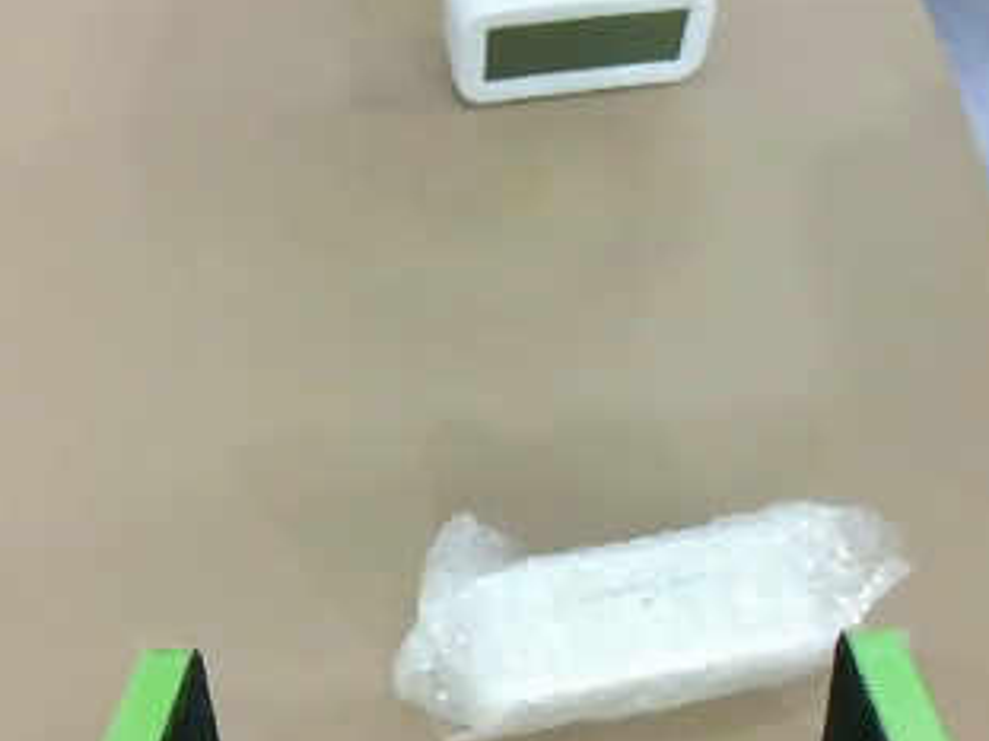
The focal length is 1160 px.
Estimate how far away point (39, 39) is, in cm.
62.3
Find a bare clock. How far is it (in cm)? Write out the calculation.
Position in the image: (583, 23)
Endpoints: (446, 30), (714, 0)
Span in the image = sqrt((714 - 446)**2 + (30 - 0)**2) = 270 px
Physical span ~ 14.0 cm
Depth = focal length * physical span / span in the image = 1160 * 14.0 / 270 = 60.1 cm
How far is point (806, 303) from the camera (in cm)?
56.5
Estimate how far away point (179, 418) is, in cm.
51.8
